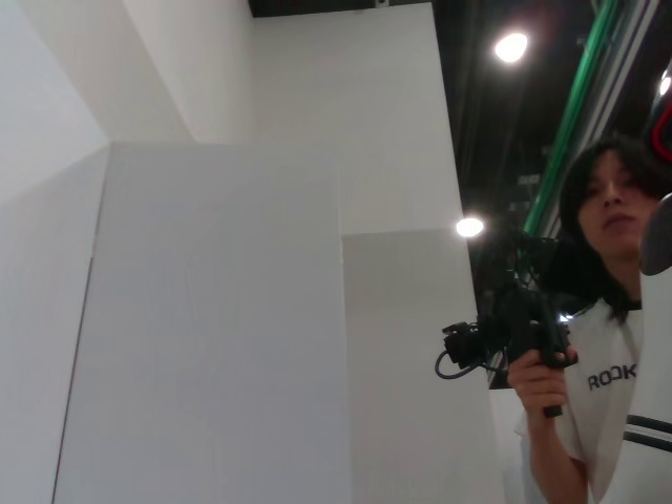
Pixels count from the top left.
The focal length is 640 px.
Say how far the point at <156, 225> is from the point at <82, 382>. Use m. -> 0.26 metres
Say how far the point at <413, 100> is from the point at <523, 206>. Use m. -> 2.25 metres
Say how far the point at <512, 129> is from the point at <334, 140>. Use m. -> 1.83 metres
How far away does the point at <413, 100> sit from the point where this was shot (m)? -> 2.27 metres
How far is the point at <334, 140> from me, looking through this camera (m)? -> 2.23 metres
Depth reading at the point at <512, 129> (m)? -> 3.70 metres
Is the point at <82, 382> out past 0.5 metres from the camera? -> yes
